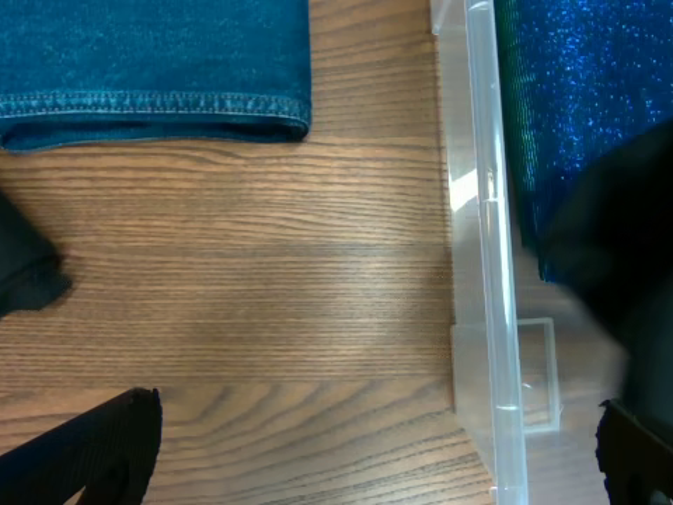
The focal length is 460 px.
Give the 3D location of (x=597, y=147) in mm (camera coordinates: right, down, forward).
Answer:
(162, -65, 268)

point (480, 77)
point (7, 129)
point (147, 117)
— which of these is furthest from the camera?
point (7, 129)

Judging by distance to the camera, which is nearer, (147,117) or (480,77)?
(480,77)

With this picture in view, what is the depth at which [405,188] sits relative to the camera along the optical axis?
308 millimetres

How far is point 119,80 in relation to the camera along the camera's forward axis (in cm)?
25.8

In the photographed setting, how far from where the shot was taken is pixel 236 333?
300mm

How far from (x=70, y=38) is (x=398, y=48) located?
0.196 metres

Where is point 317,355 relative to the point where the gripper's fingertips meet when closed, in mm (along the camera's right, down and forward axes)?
(-20, 33, 204)

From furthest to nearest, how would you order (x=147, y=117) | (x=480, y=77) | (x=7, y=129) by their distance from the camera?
(x=7, y=129) → (x=147, y=117) → (x=480, y=77)

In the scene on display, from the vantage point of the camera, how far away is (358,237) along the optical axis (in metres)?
0.305

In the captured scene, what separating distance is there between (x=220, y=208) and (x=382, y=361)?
0.146m

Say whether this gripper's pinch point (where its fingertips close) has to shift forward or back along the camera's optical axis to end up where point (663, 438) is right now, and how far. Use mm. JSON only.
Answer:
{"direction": "back", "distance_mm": 25}

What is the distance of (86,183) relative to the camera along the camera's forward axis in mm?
304

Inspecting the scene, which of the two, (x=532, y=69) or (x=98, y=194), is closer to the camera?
(x=532, y=69)

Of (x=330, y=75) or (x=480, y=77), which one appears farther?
(x=330, y=75)

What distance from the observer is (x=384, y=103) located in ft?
1.021

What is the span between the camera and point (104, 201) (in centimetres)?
30.4

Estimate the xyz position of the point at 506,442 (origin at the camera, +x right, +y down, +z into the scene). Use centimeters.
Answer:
(6.5, 7.3, 16.8)

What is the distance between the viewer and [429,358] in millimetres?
300

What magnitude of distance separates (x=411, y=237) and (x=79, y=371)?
0.227 meters

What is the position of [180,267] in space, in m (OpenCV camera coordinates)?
(-0.099, 0.009, 0.302)

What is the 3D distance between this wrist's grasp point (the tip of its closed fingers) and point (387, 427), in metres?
0.219

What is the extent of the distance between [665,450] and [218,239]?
0.271m

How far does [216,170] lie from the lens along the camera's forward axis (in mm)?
306

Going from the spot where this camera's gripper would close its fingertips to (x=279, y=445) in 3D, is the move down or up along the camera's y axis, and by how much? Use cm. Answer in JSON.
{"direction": "down", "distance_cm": 9.0}

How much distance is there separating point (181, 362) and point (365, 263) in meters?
0.133

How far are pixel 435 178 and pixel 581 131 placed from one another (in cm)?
9.6
